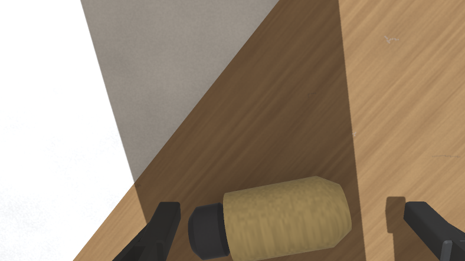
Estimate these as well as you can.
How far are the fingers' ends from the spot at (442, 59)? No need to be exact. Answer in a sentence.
Right now, the spot at (442, 59) is 7 cm from the gripper tips.
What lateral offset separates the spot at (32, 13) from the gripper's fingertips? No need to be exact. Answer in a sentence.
The lateral offset of the spot at (32, 13) from the gripper fingertips is 9 cm left.
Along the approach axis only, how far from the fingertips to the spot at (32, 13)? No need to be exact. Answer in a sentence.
Projected onto the approach axis, the distance from the fingertips to the spot at (32, 13) comes to 2 cm.
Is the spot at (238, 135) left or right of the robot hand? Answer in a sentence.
To center on the spot at (238, 135), the arm must translate left.
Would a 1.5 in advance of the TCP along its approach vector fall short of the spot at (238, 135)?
No
